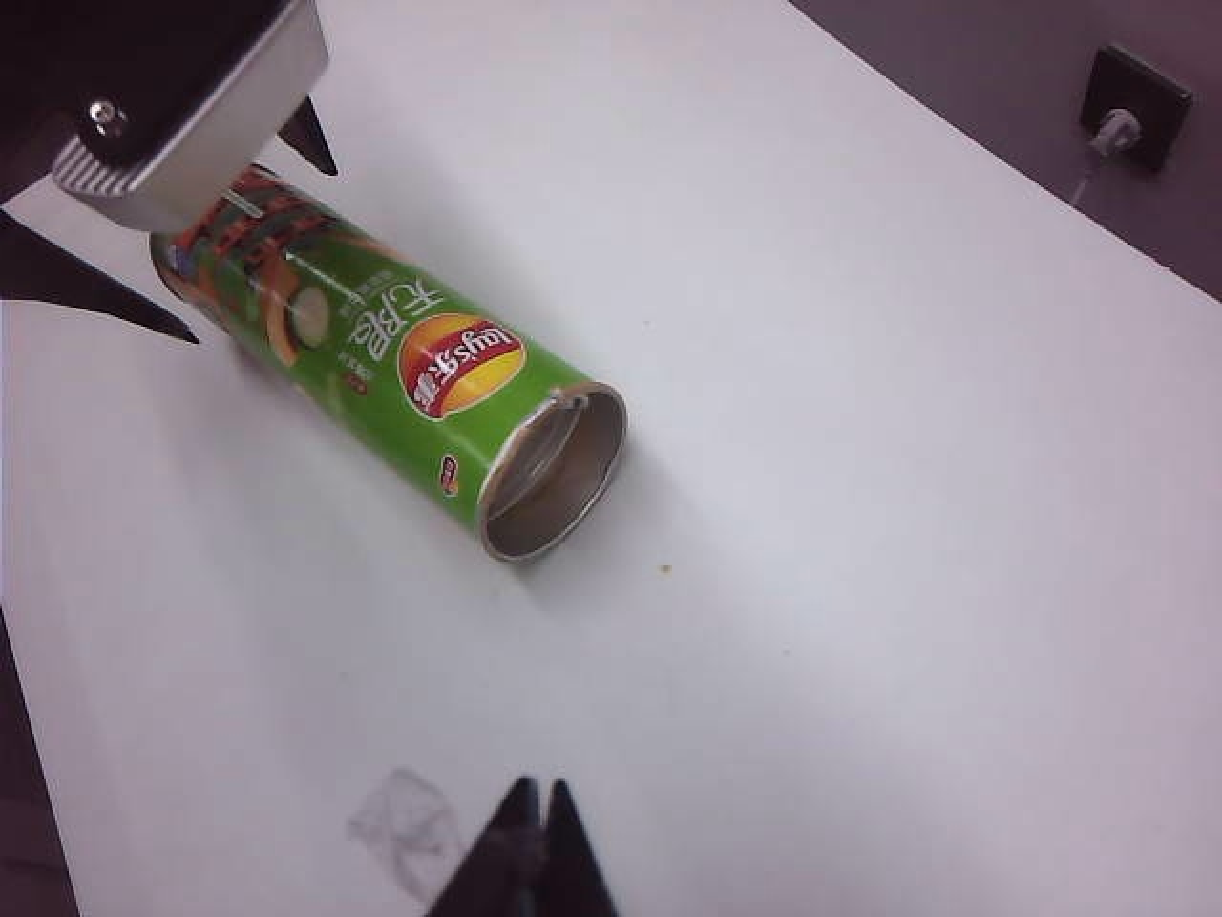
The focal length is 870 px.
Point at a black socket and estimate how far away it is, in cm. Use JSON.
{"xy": [1131, 98], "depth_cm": 75.3}
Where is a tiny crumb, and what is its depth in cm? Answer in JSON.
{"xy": [785, 654], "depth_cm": 29.5}
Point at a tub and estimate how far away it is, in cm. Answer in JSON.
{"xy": [411, 365], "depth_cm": 28.8}
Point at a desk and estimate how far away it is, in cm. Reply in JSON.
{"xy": [917, 480], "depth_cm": 31.4}
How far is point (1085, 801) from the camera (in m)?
0.26
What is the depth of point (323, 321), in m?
0.31
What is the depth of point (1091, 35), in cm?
75.1
